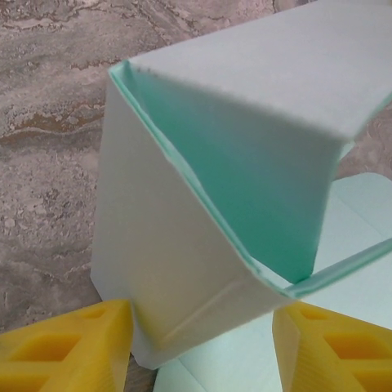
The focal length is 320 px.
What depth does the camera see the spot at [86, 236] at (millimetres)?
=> Roughly 142mm
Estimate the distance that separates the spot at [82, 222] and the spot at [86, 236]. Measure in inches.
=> Roughly 0.3in
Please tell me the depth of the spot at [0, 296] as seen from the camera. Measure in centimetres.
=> Roughly 12.0cm
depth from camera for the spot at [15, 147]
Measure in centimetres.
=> Roughly 15.3cm
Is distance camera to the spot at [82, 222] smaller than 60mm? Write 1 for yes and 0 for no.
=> 0
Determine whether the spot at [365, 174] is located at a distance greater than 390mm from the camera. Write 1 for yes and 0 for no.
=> 0
